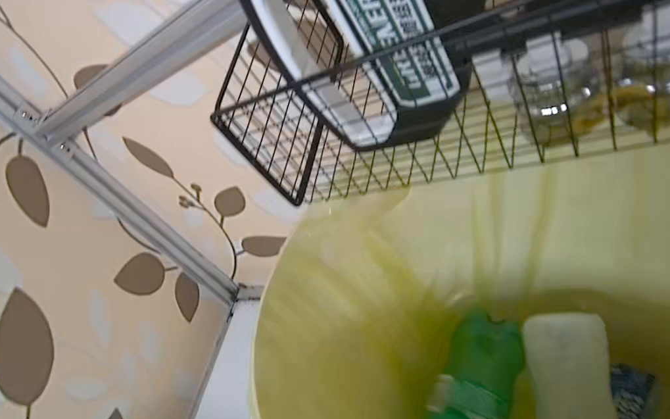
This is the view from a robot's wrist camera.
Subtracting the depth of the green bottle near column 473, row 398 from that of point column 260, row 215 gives 9.7 in.
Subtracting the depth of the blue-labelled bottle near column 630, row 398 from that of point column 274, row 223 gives 9.4 in.
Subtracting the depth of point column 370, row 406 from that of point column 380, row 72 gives -5.6 in.
